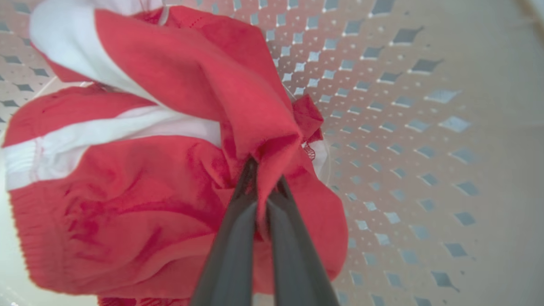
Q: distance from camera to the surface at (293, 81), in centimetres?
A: 13.5 cm
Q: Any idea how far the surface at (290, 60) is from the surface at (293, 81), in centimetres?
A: 1.5 cm
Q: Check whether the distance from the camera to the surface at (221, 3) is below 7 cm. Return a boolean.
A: False
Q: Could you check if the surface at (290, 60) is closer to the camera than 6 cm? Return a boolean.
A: False
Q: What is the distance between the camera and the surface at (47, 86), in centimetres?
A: 12.3 cm
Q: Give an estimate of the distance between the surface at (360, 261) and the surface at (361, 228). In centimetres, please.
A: 1.8 cm
